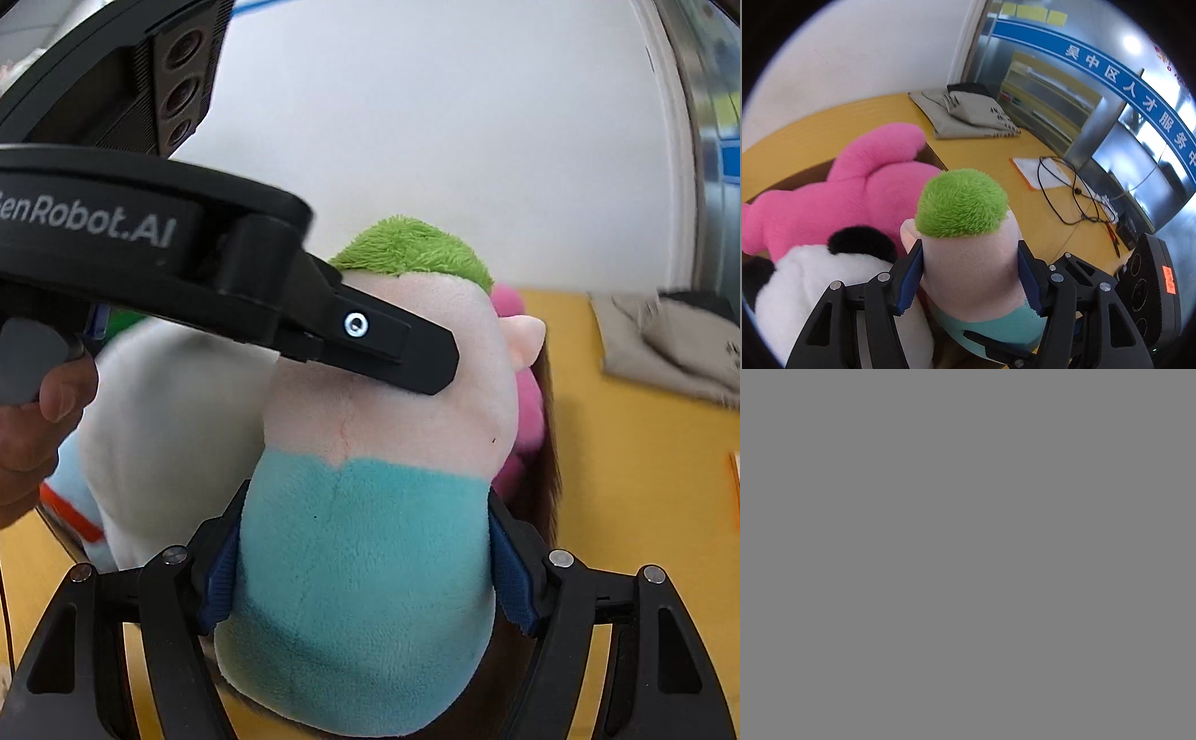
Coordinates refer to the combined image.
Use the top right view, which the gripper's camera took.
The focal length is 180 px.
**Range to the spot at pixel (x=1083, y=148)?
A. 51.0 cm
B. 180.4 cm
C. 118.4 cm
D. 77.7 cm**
A

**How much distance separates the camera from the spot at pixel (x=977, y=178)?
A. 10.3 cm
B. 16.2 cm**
A

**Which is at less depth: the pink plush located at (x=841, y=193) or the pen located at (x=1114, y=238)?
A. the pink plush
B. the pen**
A

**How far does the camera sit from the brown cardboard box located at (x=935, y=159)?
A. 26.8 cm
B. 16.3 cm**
A

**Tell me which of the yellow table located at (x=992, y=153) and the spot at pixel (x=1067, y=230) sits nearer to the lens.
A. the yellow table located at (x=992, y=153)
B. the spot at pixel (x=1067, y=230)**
B

